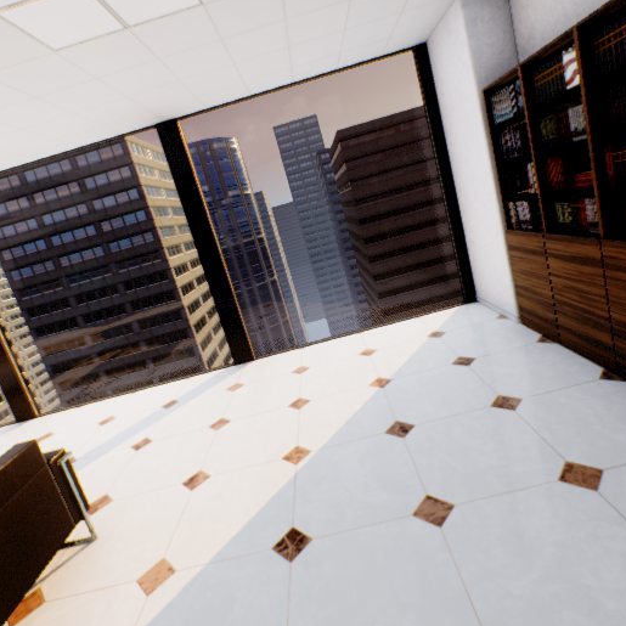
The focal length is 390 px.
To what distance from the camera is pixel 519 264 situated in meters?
3.51

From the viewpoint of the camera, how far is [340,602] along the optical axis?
1745 millimetres

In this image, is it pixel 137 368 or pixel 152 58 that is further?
pixel 137 368

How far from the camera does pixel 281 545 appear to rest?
2116 mm

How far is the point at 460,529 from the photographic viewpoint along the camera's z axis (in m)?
1.92

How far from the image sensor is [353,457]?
2.63 m

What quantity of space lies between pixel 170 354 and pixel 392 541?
6967cm

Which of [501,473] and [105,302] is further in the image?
[105,302]

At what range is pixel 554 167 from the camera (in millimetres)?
2742

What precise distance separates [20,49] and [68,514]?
2822 millimetres

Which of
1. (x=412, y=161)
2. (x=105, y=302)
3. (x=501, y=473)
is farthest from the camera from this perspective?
(x=105, y=302)

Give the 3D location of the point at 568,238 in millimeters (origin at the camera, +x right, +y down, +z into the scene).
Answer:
(1791, -528, 2724)

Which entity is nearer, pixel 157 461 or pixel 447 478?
pixel 447 478

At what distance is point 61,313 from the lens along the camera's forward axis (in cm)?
6478

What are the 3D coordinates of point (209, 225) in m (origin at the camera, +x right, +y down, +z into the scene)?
(-1.23, -1.05, 4.54)

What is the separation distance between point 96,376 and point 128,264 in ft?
68.2

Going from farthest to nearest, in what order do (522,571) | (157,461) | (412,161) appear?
(412,161)
(157,461)
(522,571)

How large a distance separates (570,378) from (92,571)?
327cm

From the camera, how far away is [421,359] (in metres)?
3.73

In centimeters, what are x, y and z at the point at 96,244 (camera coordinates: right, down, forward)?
(-3503, -1113, 6190)

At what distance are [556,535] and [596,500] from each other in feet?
0.96

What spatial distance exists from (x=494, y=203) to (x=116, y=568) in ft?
13.1

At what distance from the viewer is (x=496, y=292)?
420cm
